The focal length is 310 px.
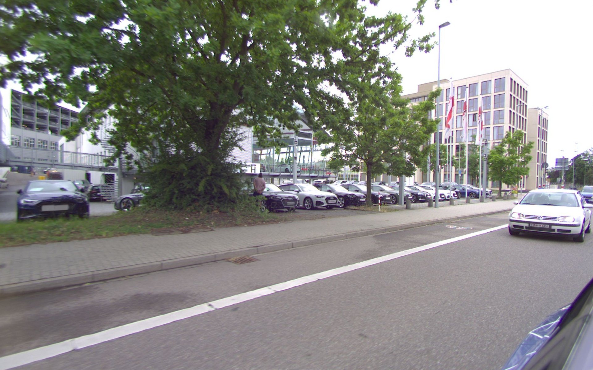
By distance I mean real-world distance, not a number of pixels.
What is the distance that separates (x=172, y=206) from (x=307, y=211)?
6.69 meters

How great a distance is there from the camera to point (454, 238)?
28.4 ft

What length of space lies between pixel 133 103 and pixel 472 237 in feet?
37.4

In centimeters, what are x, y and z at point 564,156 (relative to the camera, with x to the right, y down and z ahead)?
(4445, -395, 5017)

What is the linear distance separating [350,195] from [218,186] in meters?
9.80

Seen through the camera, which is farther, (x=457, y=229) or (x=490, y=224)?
(x=490, y=224)

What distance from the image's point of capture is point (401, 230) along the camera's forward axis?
32.9ft

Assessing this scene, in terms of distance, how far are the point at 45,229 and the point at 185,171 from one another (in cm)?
359

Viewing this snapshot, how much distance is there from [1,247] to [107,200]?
21513 mm

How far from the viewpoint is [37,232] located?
22.1 feet

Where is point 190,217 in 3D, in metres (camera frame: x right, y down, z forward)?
(-3.03, 1.03, 9.09)

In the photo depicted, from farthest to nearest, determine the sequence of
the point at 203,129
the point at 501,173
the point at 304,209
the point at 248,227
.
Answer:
1. the point at 501,173
2. the point at 304,209
3. the point at 203,129
4. the point at 248,227

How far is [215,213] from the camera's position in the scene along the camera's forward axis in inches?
376

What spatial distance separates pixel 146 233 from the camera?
7278mm

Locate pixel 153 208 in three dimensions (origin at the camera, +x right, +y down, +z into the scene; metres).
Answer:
(-4.61, 0.88, 10.14)

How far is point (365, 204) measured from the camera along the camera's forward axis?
54.7ft

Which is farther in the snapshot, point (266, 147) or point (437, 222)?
point (266, 147)

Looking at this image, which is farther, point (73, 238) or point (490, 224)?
point (490, 224)

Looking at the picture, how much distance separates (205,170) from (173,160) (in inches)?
42.0

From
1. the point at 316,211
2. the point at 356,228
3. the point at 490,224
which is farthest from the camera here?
the point at 316,211

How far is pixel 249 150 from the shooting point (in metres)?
32.2

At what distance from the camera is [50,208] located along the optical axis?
359 inches

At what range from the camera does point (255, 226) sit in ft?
29.4
